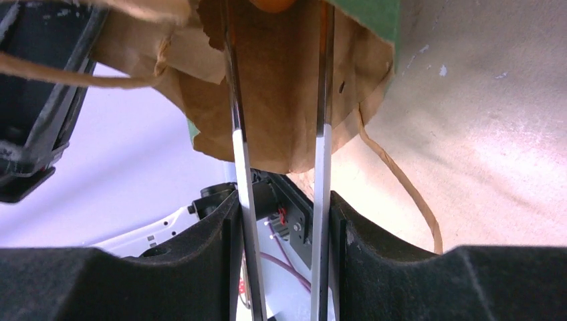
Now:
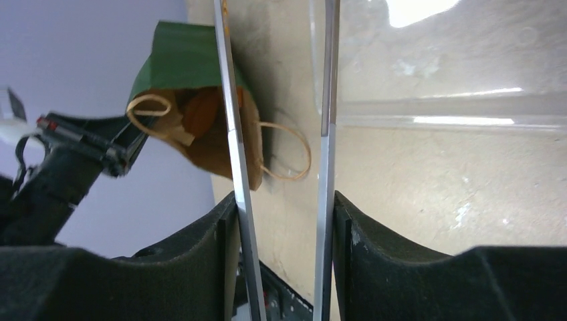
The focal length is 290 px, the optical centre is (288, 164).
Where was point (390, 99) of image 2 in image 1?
out of view
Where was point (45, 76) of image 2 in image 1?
out of view
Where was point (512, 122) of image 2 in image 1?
out of view
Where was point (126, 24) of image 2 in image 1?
out of view
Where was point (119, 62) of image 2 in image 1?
out of view
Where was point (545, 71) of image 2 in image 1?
out of view
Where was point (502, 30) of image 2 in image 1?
out of view
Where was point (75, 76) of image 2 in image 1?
out of view
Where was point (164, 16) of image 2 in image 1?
out of view
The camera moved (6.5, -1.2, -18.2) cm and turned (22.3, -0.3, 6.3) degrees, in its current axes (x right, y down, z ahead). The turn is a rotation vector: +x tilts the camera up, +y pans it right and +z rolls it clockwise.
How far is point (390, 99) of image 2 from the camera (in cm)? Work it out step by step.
Same point in image 1: out of view, so can't triangulate
Depth by eye: about 27.2 cm
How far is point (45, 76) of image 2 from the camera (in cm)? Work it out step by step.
Same point in image 1: out of view, so can't triangulate
Depth by eye: about 61.2 cm
